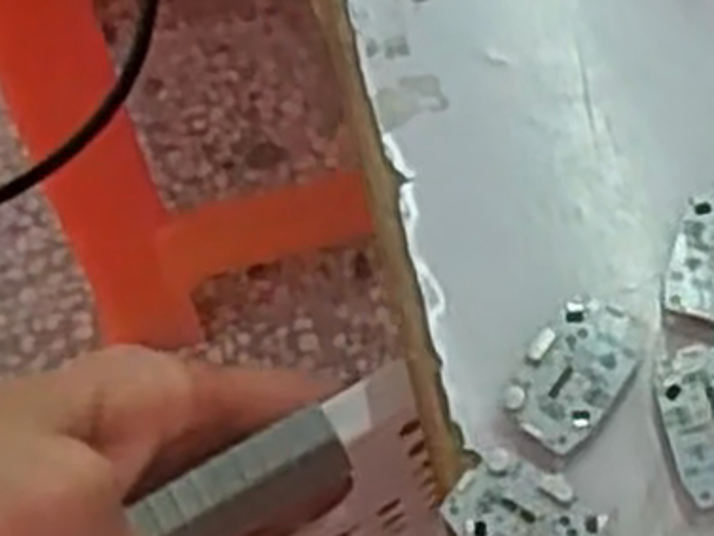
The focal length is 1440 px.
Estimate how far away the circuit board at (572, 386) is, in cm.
26.0
